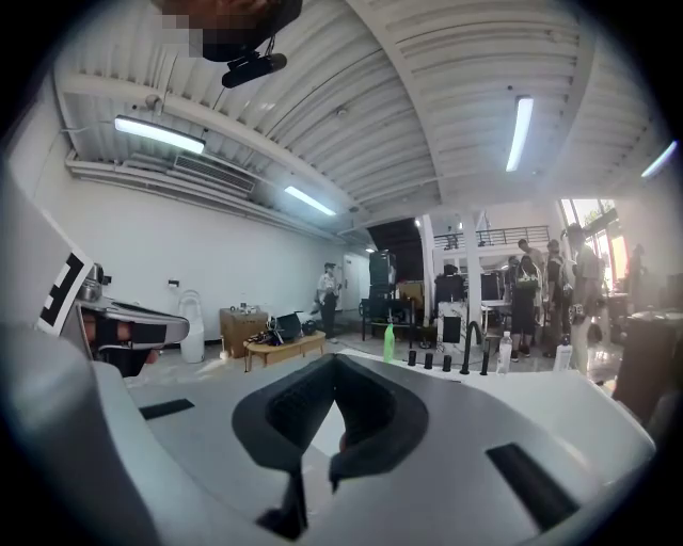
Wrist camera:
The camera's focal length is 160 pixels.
Calculate the distance from pixel (366, 311) to pixel (303, 227). (Unit: centimetres) Answer in a sentence. The distance of pixel (366, 311) from pixel (303, 227) is about 234 cm.
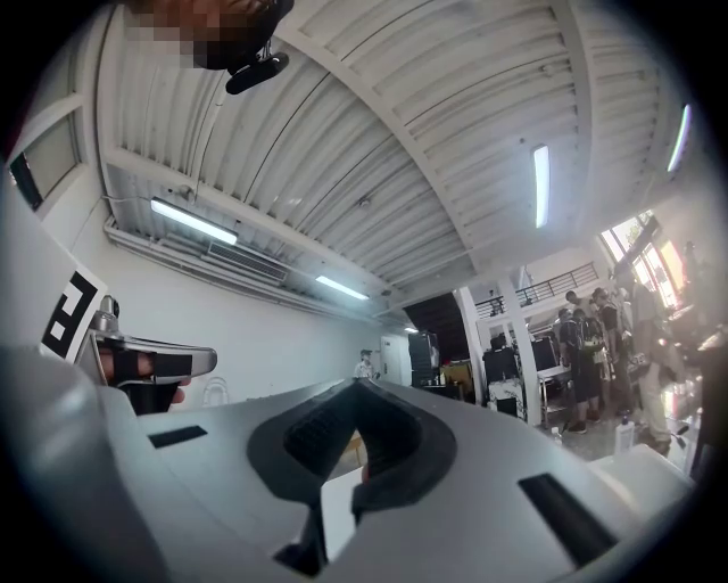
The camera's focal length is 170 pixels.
Calculate the distance from pixel (233, 358) to pixel (280, 177). (Unit: centimetres) Answer in a sentence. The distance of pixel (233, 358) from pixel (280, 177) is about 271 cm.
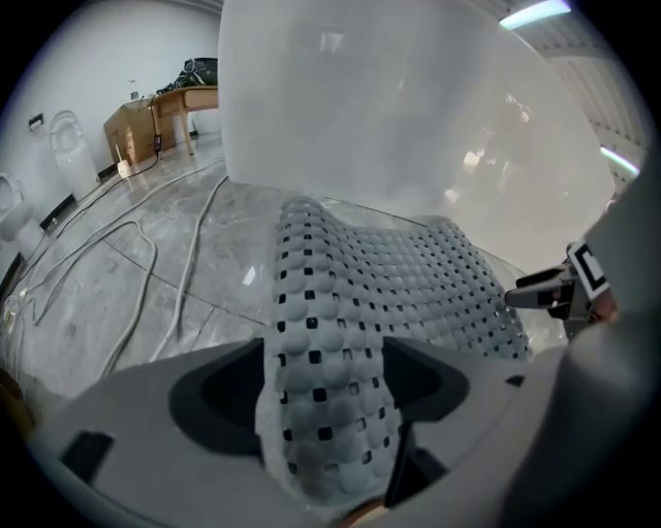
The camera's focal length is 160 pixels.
Calculate the distance from pixel (223, 324) to pixel (244, 334). (Unit: centimetres) Answer in a sentence. The distance of pixel (223, 324) from pixel (244, 334) is about 3 cm.
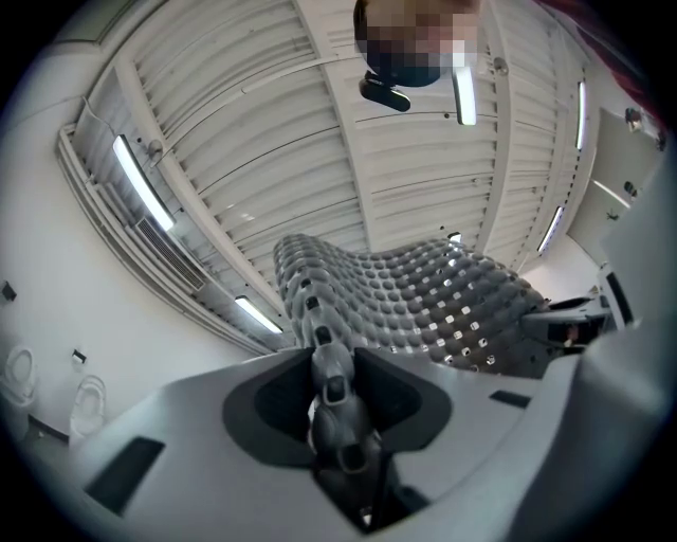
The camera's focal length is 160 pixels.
Calculate the distance from pixel (370, 125) to pixel (229, 320). (Unit: centimetres) Answer in a sentence. The distance of pixel (370, 125) from pixel (229, 320) is about 398 cm.
